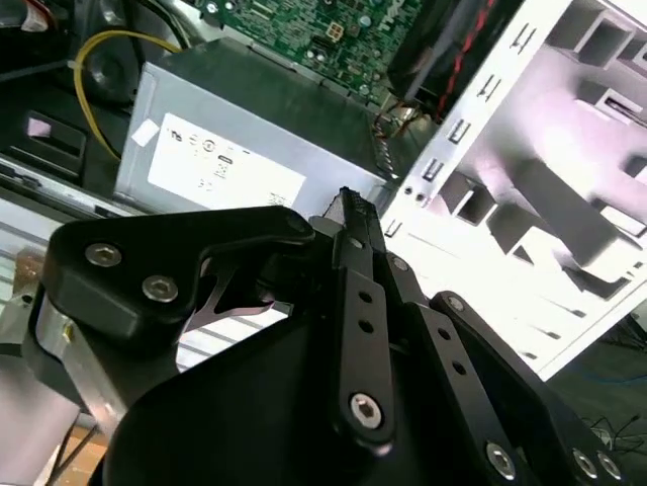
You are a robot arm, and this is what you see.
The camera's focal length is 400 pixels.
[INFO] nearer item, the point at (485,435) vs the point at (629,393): The point at (485,435)
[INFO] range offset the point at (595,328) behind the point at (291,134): 10.3 inches
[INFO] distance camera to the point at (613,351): 61.5 inches
